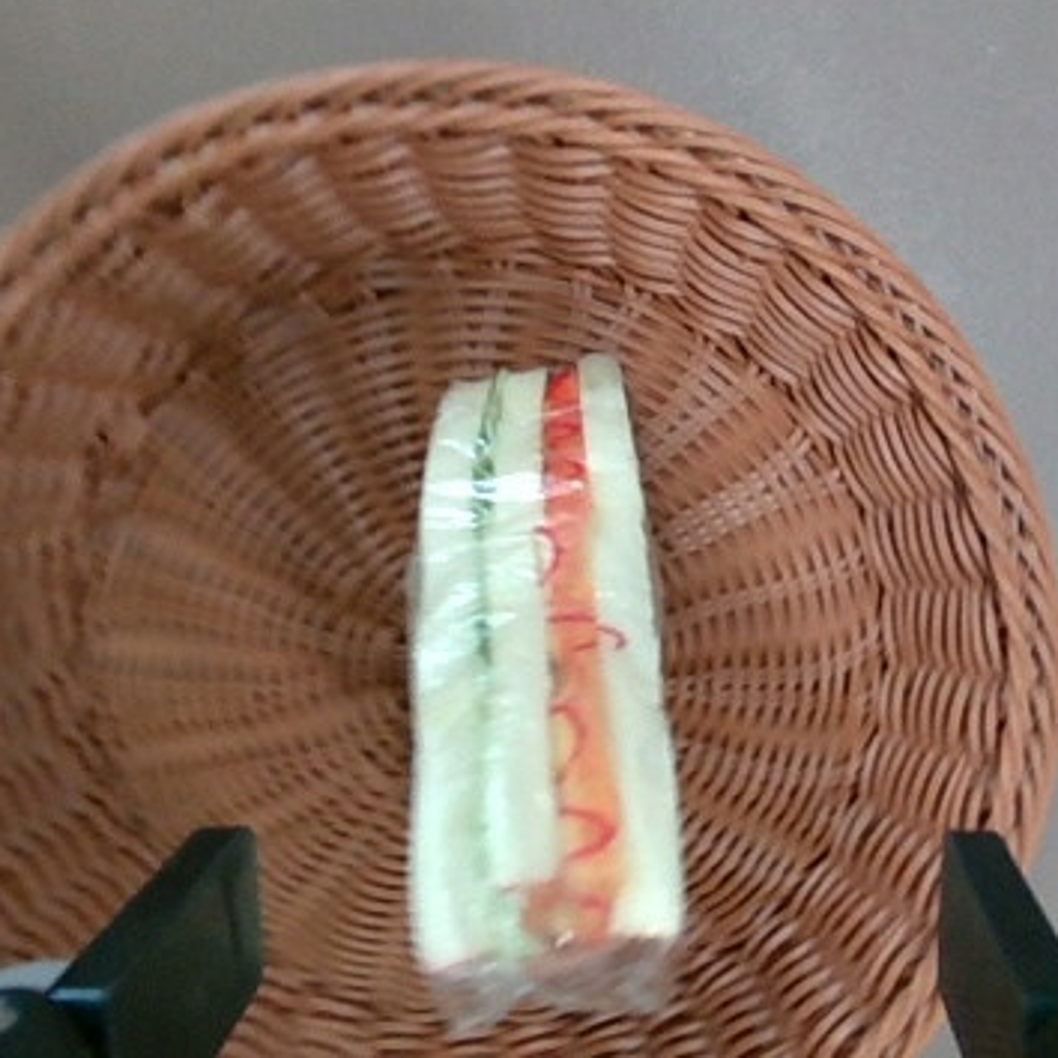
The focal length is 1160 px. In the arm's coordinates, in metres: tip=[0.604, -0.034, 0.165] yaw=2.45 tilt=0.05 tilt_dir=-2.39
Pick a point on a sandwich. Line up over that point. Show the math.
Sandwich: pixel (539, 682)
Going straight down, the gripper lands at: (630, 698)
Error right in the image: about -0.019 m
Error up in the image: about 0.004 m
Image right, in the arm's axes = (cos(yaw), sin(yaw)) = (cos(2.45), sin(2.45)) = (-0.770, 0.638)
Image up, in the arm's axes = (-sin(yaw), cos(yaw)) = (-0.638, -0.770)
Move = error right * image right + error up * image up = -0.019 * (-0.770, 0.638) + 0.004 * (-0.638, -0.770) = (0.012, -0.015) m
Goal = tip + move = (0.604, -0.034) + (0.012, -0.015) = (0.616, -0.049) m
Distance to move = sqrt(0.012^2 + (-0.015)^2) = 0.019 m
Already lined up (within 0.02 m)? 0.019 < 0.02, so yes
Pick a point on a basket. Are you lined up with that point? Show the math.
Basket: pixel (118, 345)
Going straight down, the gripper lands at: (630, 698)
Error right in the image: about -0.129 m
Error up in the image: about 0.071 m
Image right, in the arm's axes = (cos(yaw), sin(yaw)) = (cos(2.45), sin(2.45)) = (-0.770, 0.638)
Image up, in the arm's axes = (-sin(yaw), cos(yaw)) = (-0.638, -0.770)
Move = error right * image right + error up * image up = -0.129 * (-0.770, 0.638) + 0.071 * (-0.638, -0.770) = (0.054, -0.137) m
Goal = tip + move = (0.604, -0.034) + (0.054, -0.137) = (0.658, -0.171) m
Distance to move = sqrt(0.054^2 + (-0.137)^2) = 0.147 m
Lined up (within 0.02 m)? 0.147 >= 0.02, so no
